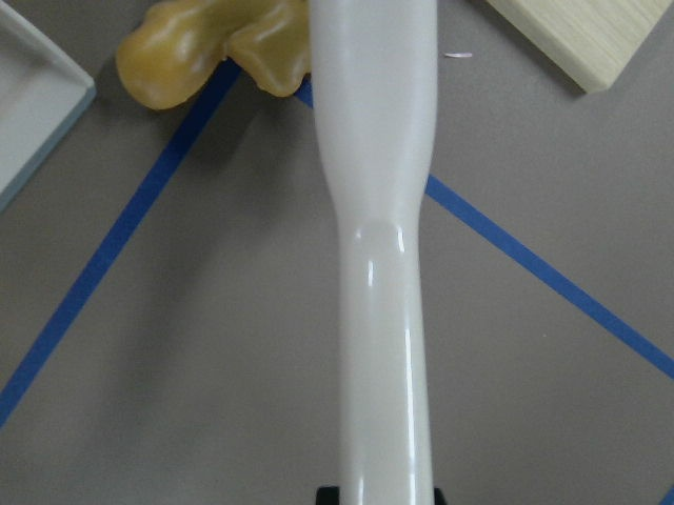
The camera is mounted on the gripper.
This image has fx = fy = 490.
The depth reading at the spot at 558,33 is 24.4 cm.
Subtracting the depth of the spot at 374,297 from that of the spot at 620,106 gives 14.4 cm.
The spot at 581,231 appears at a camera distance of 28.4 cm.
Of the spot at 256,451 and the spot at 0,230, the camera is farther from the spot at 256,451.
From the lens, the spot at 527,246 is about 28.1 cm away.
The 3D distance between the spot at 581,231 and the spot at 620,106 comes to 7.3 cm.
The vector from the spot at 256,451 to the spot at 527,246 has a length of 19.5 cm.
